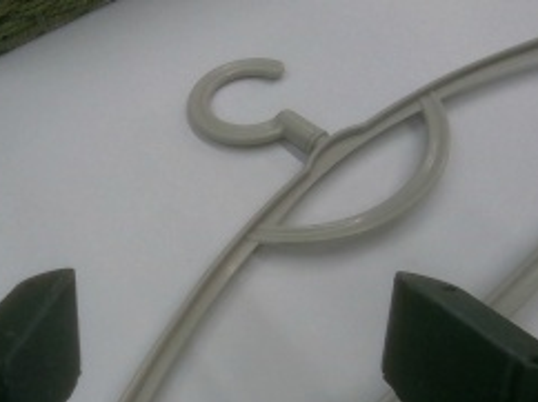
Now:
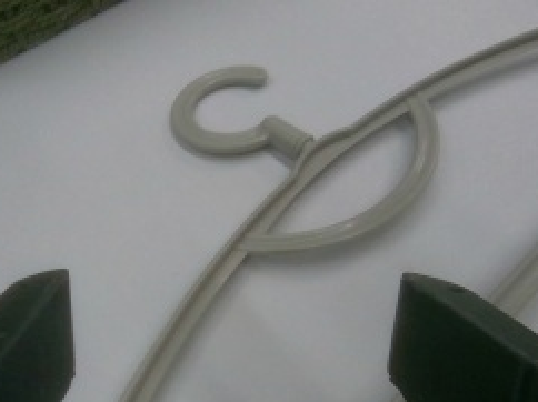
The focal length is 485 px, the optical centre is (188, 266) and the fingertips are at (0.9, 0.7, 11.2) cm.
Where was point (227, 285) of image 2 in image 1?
[237, 274]
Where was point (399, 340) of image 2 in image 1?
[392, 338]
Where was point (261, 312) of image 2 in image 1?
[268, 302]
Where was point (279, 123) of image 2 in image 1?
[293, 117]
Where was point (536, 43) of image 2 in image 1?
out of view
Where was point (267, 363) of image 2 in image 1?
[273, 350]
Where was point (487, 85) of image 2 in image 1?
[500, 87]
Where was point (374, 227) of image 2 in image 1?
[382, 223]
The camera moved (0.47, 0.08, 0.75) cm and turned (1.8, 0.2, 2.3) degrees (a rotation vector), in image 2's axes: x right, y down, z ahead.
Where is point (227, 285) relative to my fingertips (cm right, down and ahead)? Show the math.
Same point in image 1: (237, 274)
Lens distortion: small
With the camera's turn undone = (237, 274) rotated by (-1.8, -0.2, -2.3) degrees = (236, 287)
Disparity in x = 236 - 227 = 9 px, too small to triangulate
Depth by eye ~ 20.3 cm
Right of the camera = (x - centre x) * depth / focal length = (227 - 188) * 20.3 / 485 = 1.6 cm
Down from the camera = (y - centre y) * depth / focal length = (285 - 266) * 20.3 / 485 = 0.8 cm
From the fingertips = (right, down, depth) - fingertips = (1.6, 0.8, 20.3) - (0.9, 0.7, 11.2) = (0.7, 0.1, 9.1) cm
Is that point where the fingertips would close? no
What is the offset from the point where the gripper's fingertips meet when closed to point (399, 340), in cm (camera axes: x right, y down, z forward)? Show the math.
Same point in image 1: (392, 338)
Lens distortion: small
With the camera's turn undone = (392, 338) rotated by (-1.8, -0.2, -2.3) degrees = (394, 345)
Disparity in x = 394 - 399 = -5 px, too small to triangulate
Depth by eye ~ 9.8 cm
Right of the camera = (x - centre x) * depth / focal length = (399 - 188) * 9.8 / 485 = 4.3 cm
Down from the camera = (y - centre y) * depth / focal length = (340 - 266) * 9.8 / 485 = 1.5 cm
From the fingertips = (right, down, depth) - fingertips = (4.3, 1.5, 9.8) - (0.9, 0.7, 11.2) = (3.4, 0.8, -1.4) cm
Is that point where the fingertips would close? maybe
